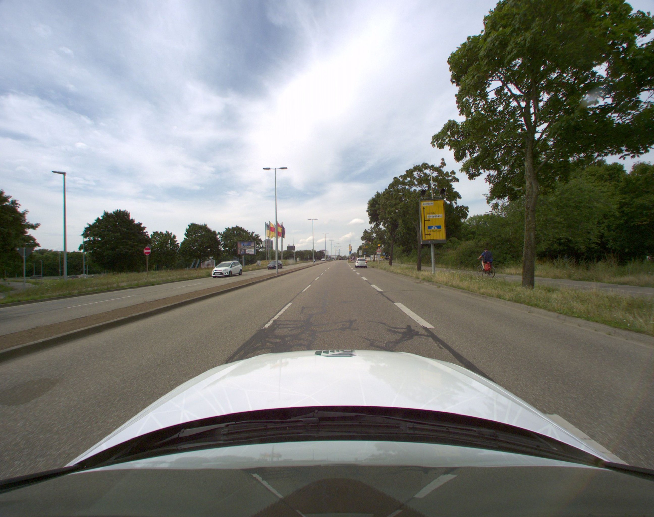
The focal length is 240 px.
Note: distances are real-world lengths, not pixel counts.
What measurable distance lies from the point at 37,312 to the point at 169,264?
76.5 m

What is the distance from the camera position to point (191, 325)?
232 inches

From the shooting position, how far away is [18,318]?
7.91m

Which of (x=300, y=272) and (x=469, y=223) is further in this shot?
(x=469, y=223)

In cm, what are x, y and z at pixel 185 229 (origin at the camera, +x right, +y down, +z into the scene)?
(-4179, -783, 7000)

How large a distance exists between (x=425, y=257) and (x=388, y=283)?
23892mm

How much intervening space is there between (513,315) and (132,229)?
68537 millimetres

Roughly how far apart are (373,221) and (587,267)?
861 inches

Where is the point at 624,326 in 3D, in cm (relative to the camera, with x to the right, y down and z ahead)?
(557, 131, 466)

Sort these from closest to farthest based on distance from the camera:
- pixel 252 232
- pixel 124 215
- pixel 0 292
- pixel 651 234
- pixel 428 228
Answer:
1. pixel 0 292
2. pixel 428 228
3. pixel 651 234
4. pixel 124 215
5. pixel 252 232

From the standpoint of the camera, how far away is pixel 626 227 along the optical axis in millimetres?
22331

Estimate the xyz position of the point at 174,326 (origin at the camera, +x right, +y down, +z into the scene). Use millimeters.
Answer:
(-3765, 1632, 5875)

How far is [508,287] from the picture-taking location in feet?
31.2

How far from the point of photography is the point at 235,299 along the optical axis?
9638mm

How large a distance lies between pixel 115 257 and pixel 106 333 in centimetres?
5960

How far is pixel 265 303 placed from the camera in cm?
865

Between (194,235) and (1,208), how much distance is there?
51.0m

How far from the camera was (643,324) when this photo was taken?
452cm

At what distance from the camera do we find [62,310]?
9.11m

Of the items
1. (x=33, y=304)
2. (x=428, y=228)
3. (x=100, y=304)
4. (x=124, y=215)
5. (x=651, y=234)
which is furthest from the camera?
(x=124, y=215)

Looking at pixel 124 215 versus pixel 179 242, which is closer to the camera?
pixel 124 215

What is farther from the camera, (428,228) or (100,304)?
(428,228)

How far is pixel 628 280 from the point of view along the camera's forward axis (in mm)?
10277
